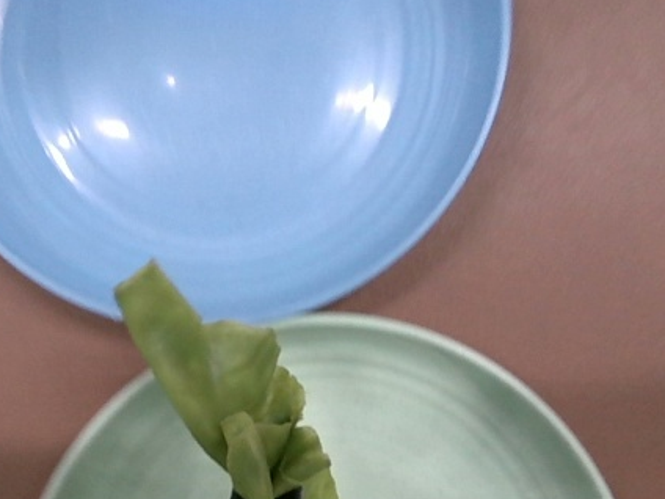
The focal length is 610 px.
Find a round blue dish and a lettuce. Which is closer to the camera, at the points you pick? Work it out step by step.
Round blue dish: pixel (247, 101), depth ≈ 20.7 cm
Lettuce: pixel (239, 404), depth ≈ 14.2 cm
Compare the depths: 14.2 < 20.7
Closer to the camera: lettuce
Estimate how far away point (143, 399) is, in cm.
19.3
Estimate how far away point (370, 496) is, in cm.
20.0
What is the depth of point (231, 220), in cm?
20.7
